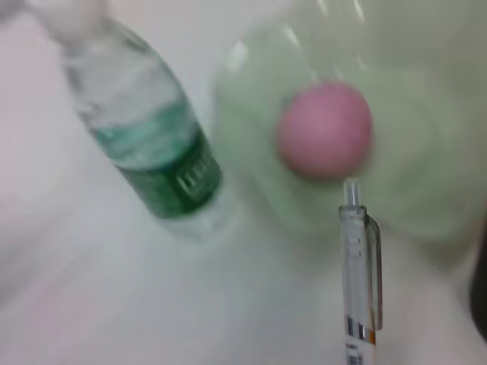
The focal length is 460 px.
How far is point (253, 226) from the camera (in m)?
0.316
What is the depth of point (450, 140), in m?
0.309
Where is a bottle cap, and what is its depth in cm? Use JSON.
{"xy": [73, 22], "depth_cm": 20.5}
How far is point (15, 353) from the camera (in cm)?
30.7
